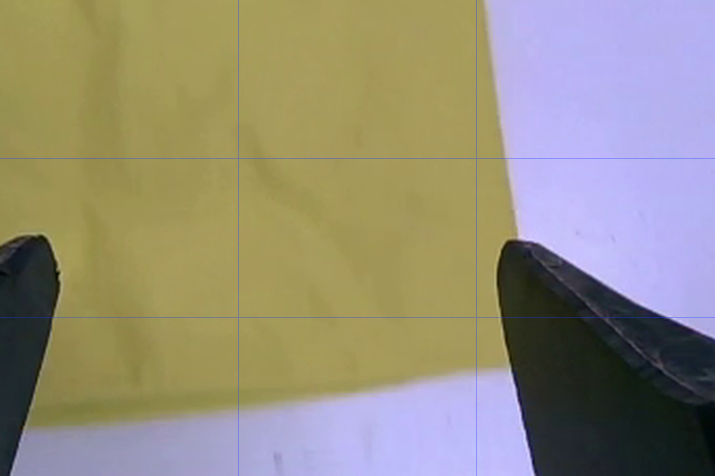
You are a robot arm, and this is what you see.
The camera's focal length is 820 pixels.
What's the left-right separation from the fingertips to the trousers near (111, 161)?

9.0 cm to the left, roughly.

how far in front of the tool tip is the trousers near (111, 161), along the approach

17.5 cm from the fingertips.

